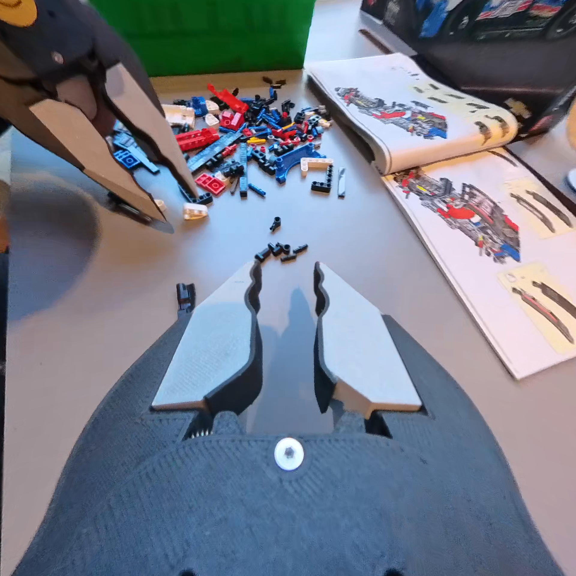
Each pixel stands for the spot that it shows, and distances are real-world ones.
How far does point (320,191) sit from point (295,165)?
5.1 cm
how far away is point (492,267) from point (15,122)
40.1 cm
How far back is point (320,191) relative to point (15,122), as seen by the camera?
12.9 cm
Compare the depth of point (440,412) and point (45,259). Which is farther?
Point (45,259)
